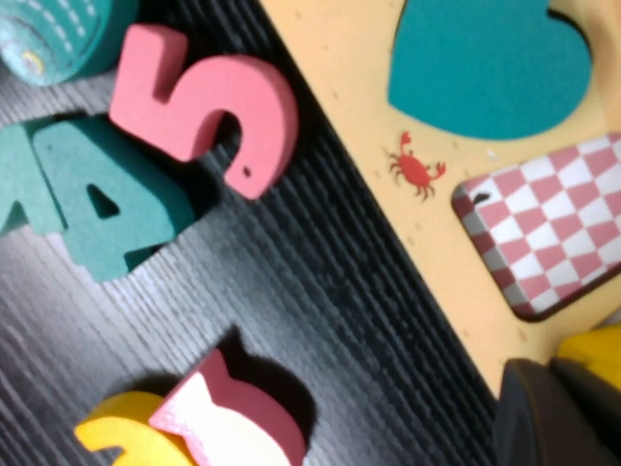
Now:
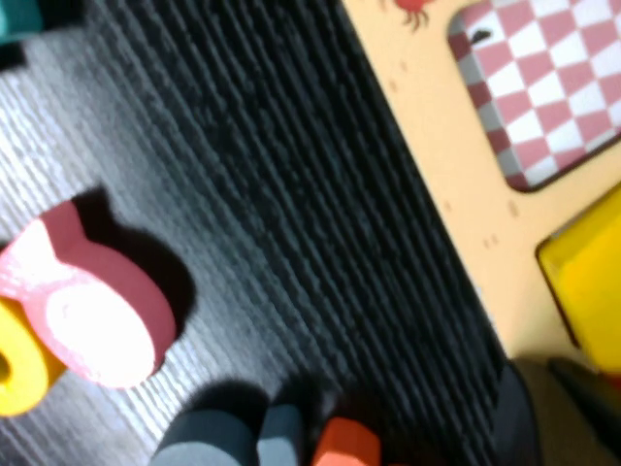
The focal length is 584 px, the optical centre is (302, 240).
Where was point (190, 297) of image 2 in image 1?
[315, 420]
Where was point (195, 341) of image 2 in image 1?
[322, 458]
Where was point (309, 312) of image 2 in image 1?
[422, 434]
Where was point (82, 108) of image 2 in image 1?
[227, 278]
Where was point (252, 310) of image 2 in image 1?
[372, 432]
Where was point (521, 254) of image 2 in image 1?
hidden
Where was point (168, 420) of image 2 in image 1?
out of view
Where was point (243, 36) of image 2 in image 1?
[356, 220]
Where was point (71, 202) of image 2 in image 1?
[217, 348]
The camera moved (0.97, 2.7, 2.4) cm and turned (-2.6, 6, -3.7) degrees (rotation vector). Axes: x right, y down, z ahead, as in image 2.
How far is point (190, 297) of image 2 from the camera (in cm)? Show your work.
In image 1: (315, 420)
Lens distortion: small
Corrected for the turn = (315, 420) rotated by (2.6, -6, 3.7) degrees = (243, 391)
Shift in y = 391 - 297 = 94 px
Pixels from centre = 391 - 240 = 151 px
Depth = (focal length * move down - pixels from centre * move ahead) / shift = (584 * 2.7 - 151 * 2.4) / 94 = (1576.8 - 362.4) / 94 = 1214.4 / 94 = 12.9 cm
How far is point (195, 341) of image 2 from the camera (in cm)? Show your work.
In image 1: (322, 458)
Lens distortion: small
Corrected for the turn = (322, 458) rotated by (2.6, -6, 3.7) degrees = (248, 428)
Shift in y = 428 - 341 = 87 px
Pixels from centre = 428 - 240 = 188 px
Depth = (focal length * move down - pixels from centre * move ahead) / shift = (584 * 2.7 - 188 * 2.4) / 87 = (1576.8 - 451.2) / 87 = 1125.6 / 87 = 12.9 cm
